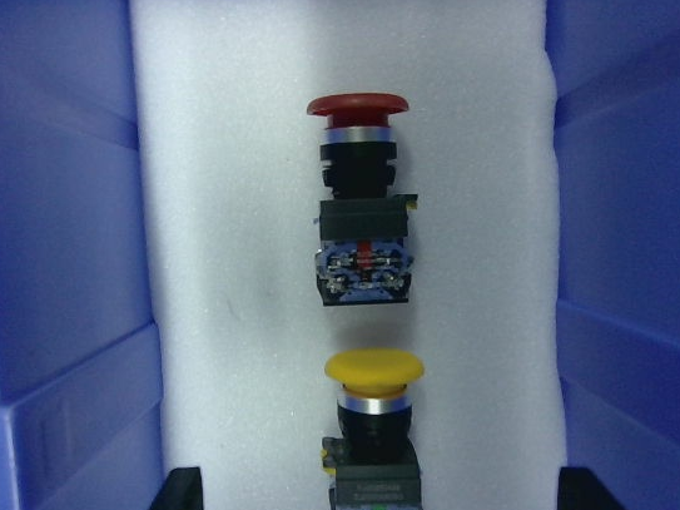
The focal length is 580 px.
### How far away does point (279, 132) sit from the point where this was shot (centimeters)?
approximately 24.0 cm

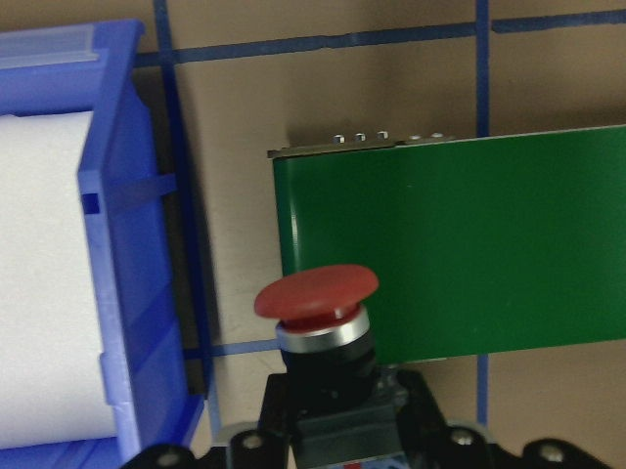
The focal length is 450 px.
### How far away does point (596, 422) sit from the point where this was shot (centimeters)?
approximately 41.8 cm

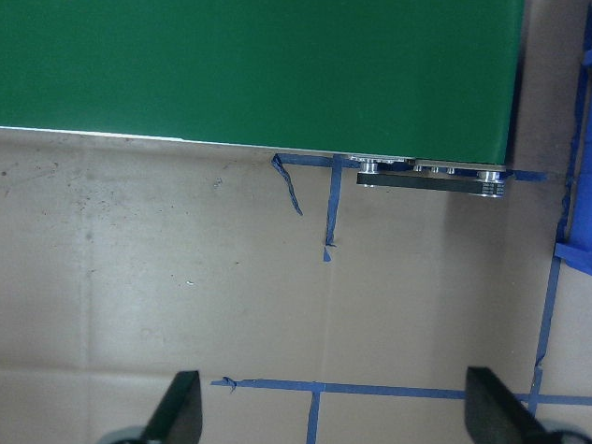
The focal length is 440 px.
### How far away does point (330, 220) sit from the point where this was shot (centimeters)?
approximately 44.1 cm

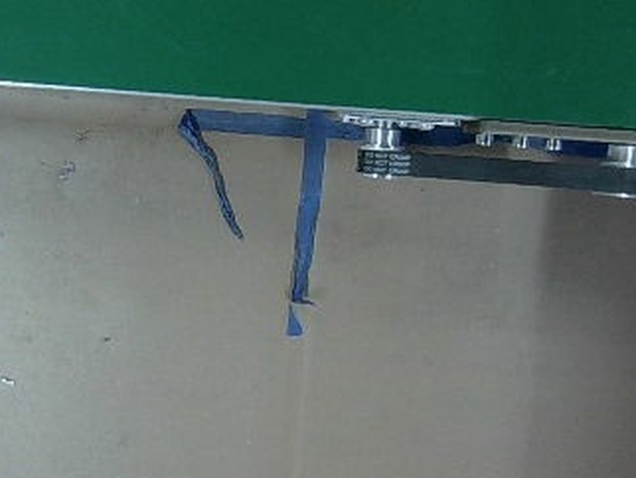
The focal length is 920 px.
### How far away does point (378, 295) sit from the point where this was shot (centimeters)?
approximately 45.3 cm

